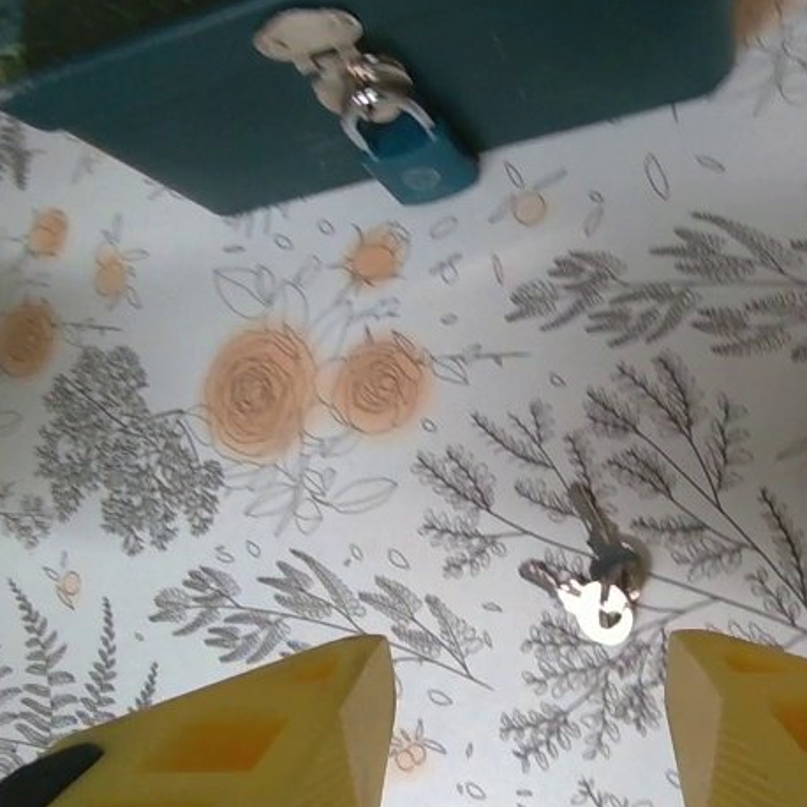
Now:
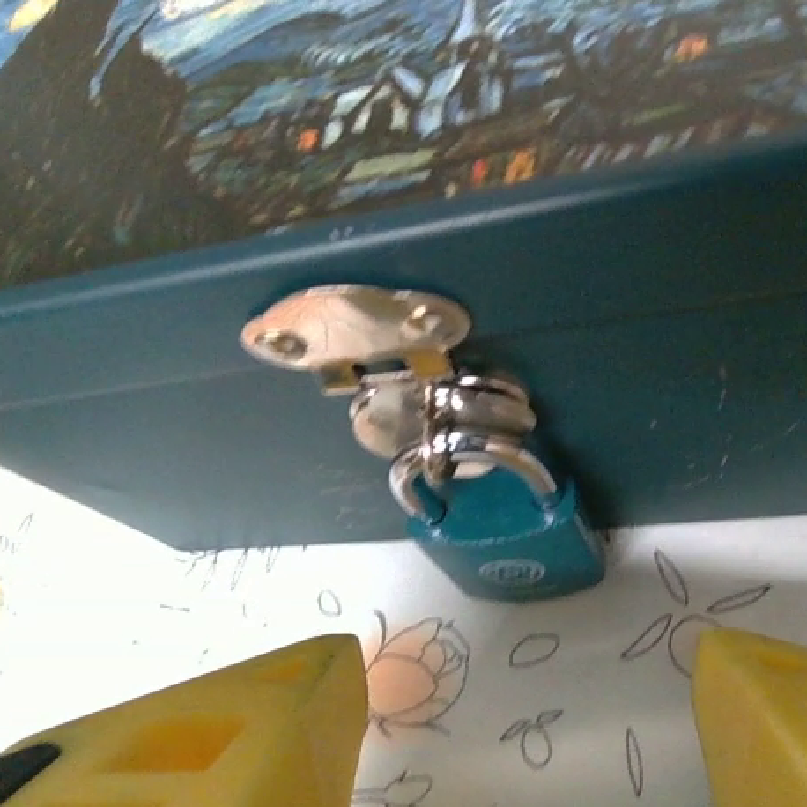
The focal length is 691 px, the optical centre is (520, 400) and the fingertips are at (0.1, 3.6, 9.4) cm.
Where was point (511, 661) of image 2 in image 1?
[433, 235]
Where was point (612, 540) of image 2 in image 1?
[480, 159]
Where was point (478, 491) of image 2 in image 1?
[393, 129]
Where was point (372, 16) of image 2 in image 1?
out of view
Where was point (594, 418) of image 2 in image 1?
[443, 75]
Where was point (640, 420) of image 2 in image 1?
[469, 74]
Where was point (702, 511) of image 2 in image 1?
[522, 132]
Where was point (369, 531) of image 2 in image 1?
[338, 176]
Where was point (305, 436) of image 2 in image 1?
[292, 106]
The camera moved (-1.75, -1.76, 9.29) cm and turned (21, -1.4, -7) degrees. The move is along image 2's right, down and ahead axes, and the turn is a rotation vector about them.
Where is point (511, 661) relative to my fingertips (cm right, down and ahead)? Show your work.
Same point in image 1: (433, 235)
Lens distortion: small
With the camera's turn undone = (433, 235) rotated by (-21, 1.4, 7) degrees = (457, 483)
Disparity in y = 483 − 661 = -178 px
Pixels from centre = 483 − 400 = 83 px
Depth = (focal length × move down − pixels from centre × move ahead) ÷ disparity = (691 × (-1.76) − 83 × 9.29) ÷ (-178) = (-1216.16 − 771.07) ÷ (-178) = -1987.23 ÷ (-178) = 11.2 cm
Right of the camera = (x − centre x) × depth ÷ focal length = (511 − 520) × 11.2 ÷ 691 = -0.1 cm
Down from the camera = (y − centre y) × depth ÷ focal length = (661 − 400) × 11.2 ÷ 691 = 4.2 cm
Offset = (right, down, depth) − fingertips = (-0.1, 4.2, 11.2) − (0.1, 3.6, 9.4) = (-0.2, 0.6, 1.8) cm
If I closed now, would that point be between the fingertips? maybe
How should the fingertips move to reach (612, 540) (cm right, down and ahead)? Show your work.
Same point in image 1: (480, 159)
Lens distortion: small
With the camera's turn undone = (480, 159) rotated by (-21, 1.4, 7) degrees = (512, 419)
Disparity in y = 419 − 540 = -121 px
Pixels from centre = 419 − 400 = 19 px
Depth = (focal length × move down − pixels from centre × move ahead) ÷ disparity = (691 × (-1.76) − 19 × 9.29) ÷ (-121) = (-1216.16 − 176.51) ÷ (-121) = -1392.67 ÷ (-121) = 11.5 cm
Right of the camera = (x − centre x) × depth ÷ focal length = (612 − 520) × 11.5 ÷ 691 = 1.5 cm
Down from the camera = (y − centre y) × depth ÷ focal length = (540 − 400) × 11.5 ÷ 691 = 2.3 cm
Offset = (right, down, depth) − fingertips = (1.5, 2.3, 11.5) − (0.1, 3.6, 9.4) = (1.4, -1.3, 2.1) cm
If I closed now, would that point be between the fingertips? no
